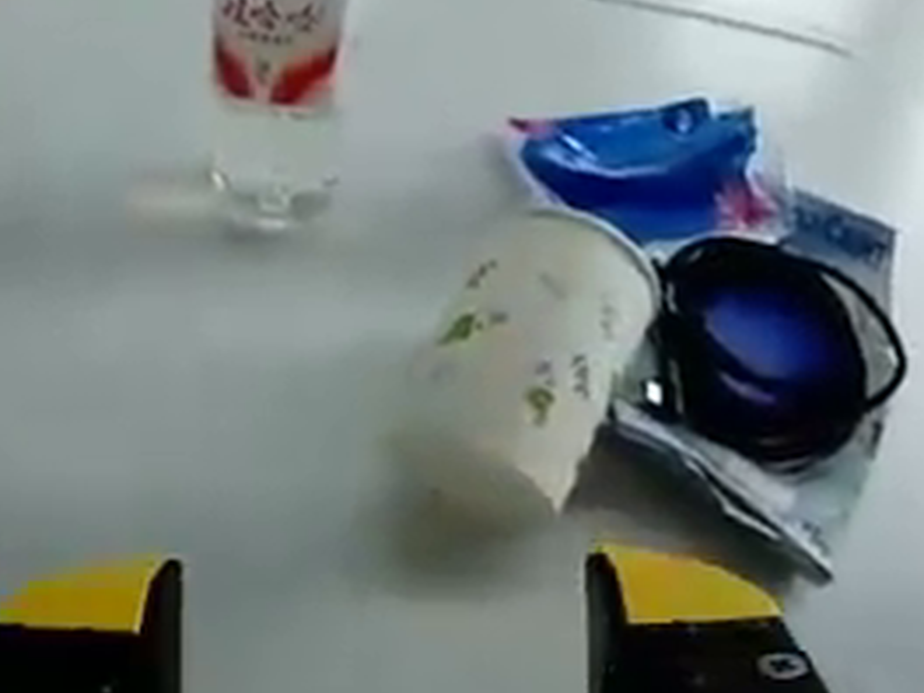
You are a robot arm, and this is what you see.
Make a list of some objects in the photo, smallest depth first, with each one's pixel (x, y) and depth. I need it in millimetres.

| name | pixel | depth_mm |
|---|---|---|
| white paper cup | [505, 404] | 185 |
| coiled black cable | [796, 421] | 235 |
| blue plastic packet | [684, 169] | 320 |

